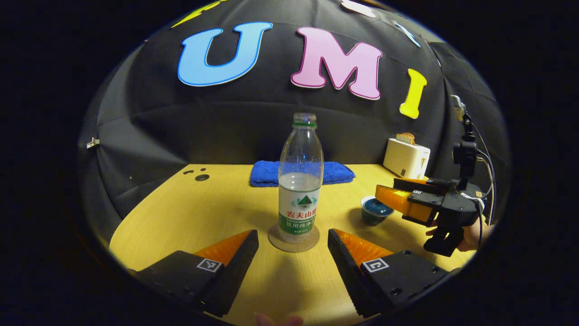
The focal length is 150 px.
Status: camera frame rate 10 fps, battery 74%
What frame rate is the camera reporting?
The camera is reporting a frame rate of 10 fps.

I'd like the distance from the camera to the spot near (374, 212). Tell me briefly.
Depth: 9.6 inches.

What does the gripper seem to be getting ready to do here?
It seems to be getting ready to grasp the plastic bottle standing between its jaws.

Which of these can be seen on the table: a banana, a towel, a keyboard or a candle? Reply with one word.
Towel

Let me know the depth of pixel (405, 165). Tell me briefly.
About 19.2 inches from the camera.

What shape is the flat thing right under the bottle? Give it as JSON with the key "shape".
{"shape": "round"}

The round coaster near (294, 247) — depth? Answer in a sentence.
I'd say 8.6 inches.

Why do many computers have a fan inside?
A fan moves air through the computer to carry heat away and stop its parts from overheating.

I need to know which of pixel (381, 158) and the folded blue towel near (338, 174) is farther from the camera. Tell me briefly.
Probably pixel (381, 158).

